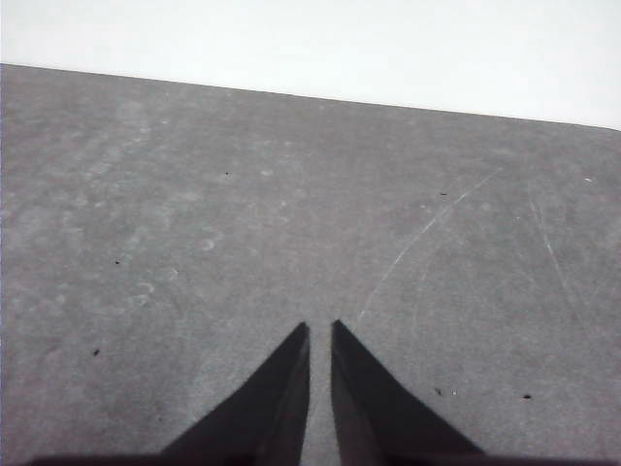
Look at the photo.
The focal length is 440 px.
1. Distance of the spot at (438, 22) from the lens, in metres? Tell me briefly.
Looks like 0.614 meters.
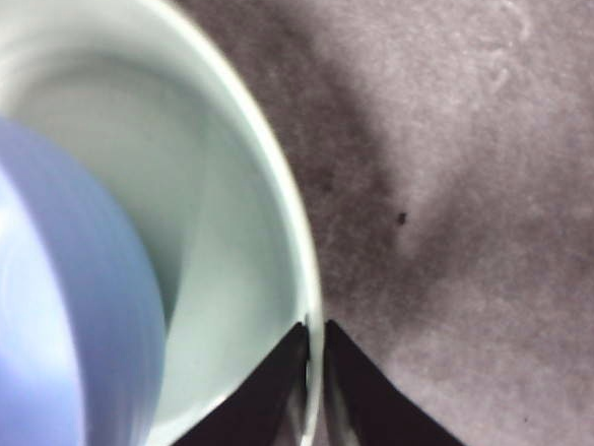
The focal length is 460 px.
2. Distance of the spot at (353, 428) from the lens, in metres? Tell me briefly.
Looks like 0.077 meters.
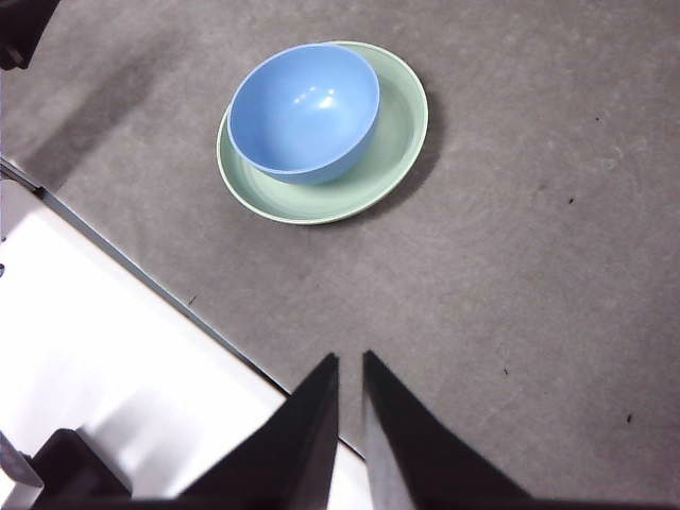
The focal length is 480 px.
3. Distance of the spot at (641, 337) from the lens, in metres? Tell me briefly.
Looks like 0.337 meters.
